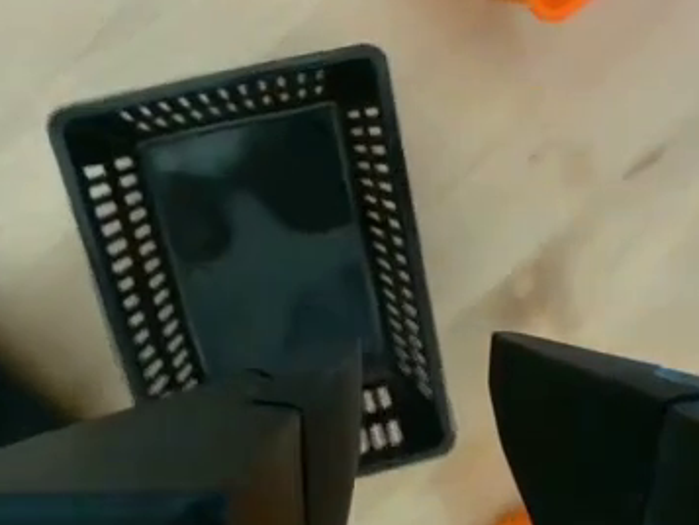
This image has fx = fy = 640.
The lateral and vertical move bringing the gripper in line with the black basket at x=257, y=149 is 5.3 cm left and 0.7 cm up.
